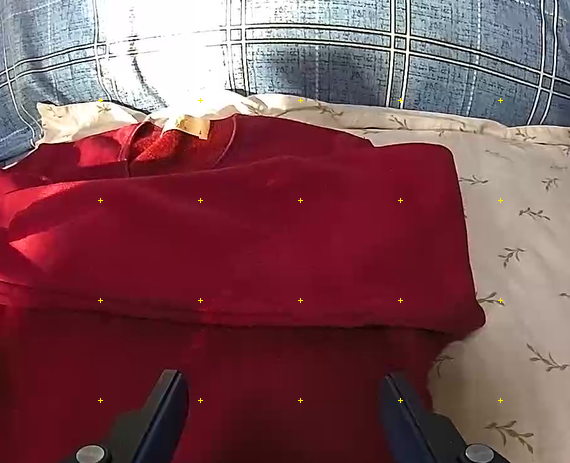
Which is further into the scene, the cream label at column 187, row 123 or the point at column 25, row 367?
the cream label at column 187, row 123
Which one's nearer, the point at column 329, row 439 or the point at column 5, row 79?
the point at column 329, row 439
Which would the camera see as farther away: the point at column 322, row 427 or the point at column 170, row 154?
the point at column 170, row 154
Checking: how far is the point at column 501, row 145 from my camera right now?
31.2 centimetres
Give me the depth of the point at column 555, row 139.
33.2 centimetres
